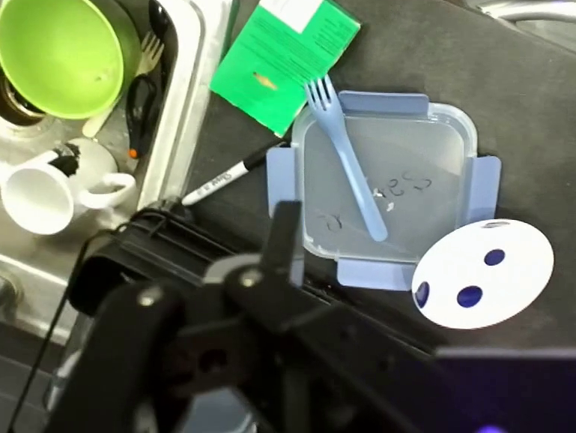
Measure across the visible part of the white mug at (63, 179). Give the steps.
Actual span ≈ 7.7 cm
Opposite edges: (50, 151), (79, 214)
Span in pixels = √((79 - 50)² + (214 - 151)²) = 69 px
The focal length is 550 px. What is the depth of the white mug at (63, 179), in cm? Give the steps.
Distance from the camera = focal length × actual span / span in pixels = 550 × 7.7 / 69 = 61.4 cm
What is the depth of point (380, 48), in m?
0.47
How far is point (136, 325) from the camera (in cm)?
9.7
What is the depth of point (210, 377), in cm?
11.2
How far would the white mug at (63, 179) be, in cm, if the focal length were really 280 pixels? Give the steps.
Distance from the camera = focal length × actual span / span in pixels = 280 × 7.7 / 69 = 31.2 cm
